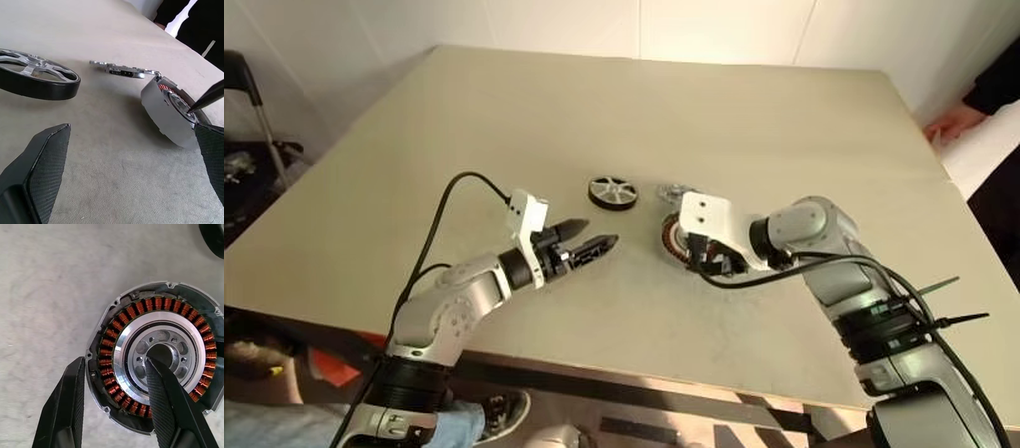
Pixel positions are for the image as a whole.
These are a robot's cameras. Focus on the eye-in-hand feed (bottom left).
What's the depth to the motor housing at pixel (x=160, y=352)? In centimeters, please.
About 11.4 centimeters.

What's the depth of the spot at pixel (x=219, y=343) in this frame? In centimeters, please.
About 12.4 centimeters.

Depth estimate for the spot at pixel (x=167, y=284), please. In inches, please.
About 4.4 inches.

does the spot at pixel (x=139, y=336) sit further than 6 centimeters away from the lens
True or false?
True.

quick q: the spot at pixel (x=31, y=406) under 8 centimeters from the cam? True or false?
False.

